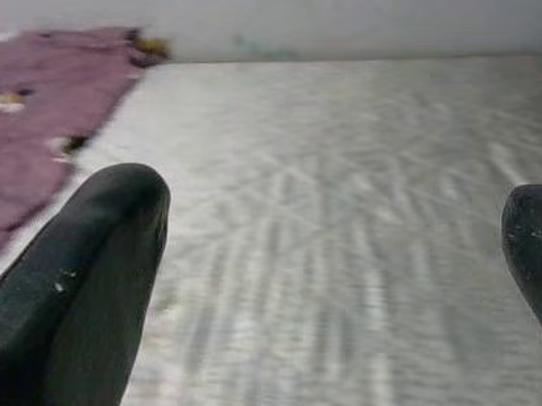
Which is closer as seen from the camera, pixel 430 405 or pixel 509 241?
pixel 509 241

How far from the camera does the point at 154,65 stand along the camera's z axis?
141.7 centimetres

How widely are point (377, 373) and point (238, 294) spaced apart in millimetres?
195

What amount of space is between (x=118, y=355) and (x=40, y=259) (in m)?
0.021

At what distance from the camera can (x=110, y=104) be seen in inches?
46.39

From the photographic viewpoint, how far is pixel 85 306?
70 millimetres

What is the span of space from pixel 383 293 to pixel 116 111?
767 millimetres

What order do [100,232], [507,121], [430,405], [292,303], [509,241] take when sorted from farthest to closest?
[507,121] → [292,303] → [430,405] → [509,241] → [100,232]

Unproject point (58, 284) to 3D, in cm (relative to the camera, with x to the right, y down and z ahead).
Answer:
(-2.5, 1.0, 6.7)

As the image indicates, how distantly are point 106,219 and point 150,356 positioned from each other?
1.806 feet

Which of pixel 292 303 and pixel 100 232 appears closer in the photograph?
pixel 100 232

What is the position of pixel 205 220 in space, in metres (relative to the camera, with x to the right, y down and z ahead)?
(-0.096, 0.025, 0.805)

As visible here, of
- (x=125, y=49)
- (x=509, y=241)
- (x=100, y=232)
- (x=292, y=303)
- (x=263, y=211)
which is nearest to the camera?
(x=100, y=232)

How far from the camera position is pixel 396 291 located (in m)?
0.652

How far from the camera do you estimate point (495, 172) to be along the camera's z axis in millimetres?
870

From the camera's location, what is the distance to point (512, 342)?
1.892 ft

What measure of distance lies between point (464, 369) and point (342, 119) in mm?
629

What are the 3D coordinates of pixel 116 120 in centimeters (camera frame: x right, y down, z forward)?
(-32.0, -17.3, 113.4)

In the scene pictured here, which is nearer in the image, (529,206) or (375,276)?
(529,206)

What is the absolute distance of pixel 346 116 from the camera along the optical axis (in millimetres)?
1083

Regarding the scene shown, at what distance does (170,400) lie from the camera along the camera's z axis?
547mm

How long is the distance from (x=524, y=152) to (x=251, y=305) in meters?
0.579

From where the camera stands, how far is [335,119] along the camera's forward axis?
108.0 centimetres
